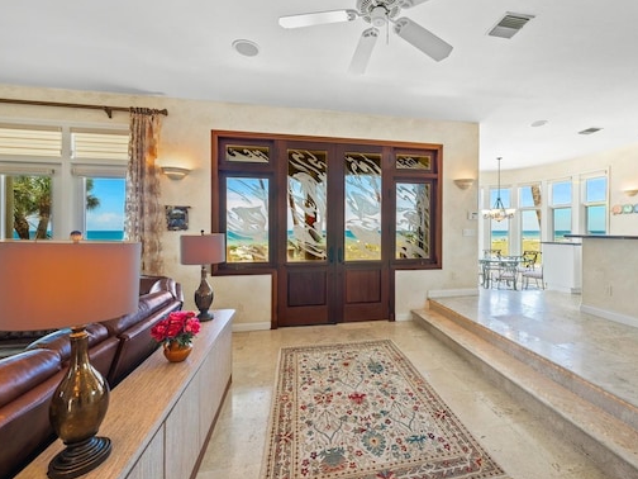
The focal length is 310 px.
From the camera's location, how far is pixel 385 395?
264cm

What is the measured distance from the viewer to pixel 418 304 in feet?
15.8

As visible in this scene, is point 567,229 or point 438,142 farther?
point 567,229

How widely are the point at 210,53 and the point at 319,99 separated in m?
1.46

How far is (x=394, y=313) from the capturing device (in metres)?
4.76

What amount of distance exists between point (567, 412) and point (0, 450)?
9.47 ft

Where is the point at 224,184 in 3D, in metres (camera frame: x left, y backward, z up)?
(1.28, -4.52, 0.78)

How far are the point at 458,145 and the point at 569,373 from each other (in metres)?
3.64

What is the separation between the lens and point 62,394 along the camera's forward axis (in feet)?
3.62

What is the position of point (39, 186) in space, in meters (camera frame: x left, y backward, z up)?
(3.48, -4.34, 0.67)

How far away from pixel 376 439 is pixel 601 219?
7.45 metres

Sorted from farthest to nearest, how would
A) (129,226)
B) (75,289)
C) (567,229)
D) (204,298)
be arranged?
(567,229)
(129,226)
(204,298)
(75,289)

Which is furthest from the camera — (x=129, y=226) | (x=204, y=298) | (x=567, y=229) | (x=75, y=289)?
(x=567, y=229)

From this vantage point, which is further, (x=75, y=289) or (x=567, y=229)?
(x=567, y=229)

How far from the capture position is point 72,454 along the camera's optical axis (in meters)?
1.10

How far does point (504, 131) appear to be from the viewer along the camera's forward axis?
514 cm

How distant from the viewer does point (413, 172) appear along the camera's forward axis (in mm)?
4786

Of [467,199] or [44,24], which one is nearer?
[44,24]

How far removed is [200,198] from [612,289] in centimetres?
551

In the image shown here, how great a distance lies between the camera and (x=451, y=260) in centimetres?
487

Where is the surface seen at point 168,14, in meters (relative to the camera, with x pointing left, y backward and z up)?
(1.18, -2.63, 1.81)

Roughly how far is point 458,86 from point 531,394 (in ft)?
11.0

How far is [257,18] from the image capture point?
8.51 feet
